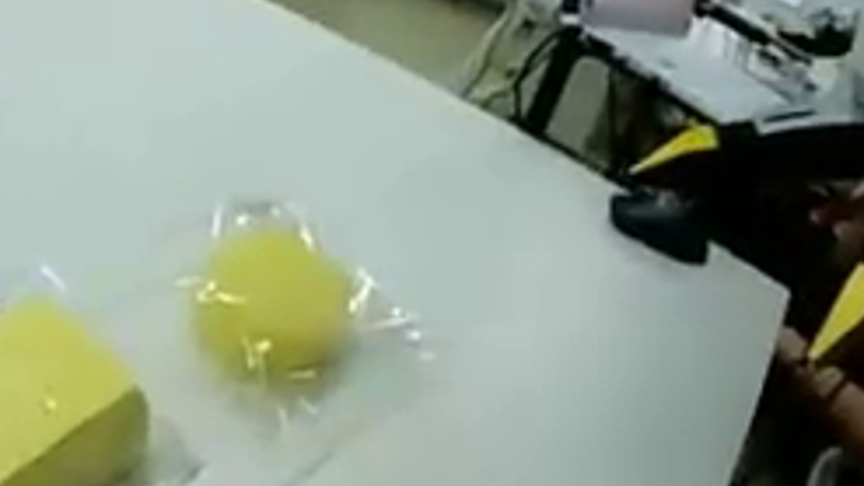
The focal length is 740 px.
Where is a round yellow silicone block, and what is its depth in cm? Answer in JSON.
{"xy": [274, 291], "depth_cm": 33.8}
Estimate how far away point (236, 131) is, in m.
0.55
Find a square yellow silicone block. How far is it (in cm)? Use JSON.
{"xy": [15, 414], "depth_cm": 22.6}
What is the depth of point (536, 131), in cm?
96.6
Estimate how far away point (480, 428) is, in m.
0.35
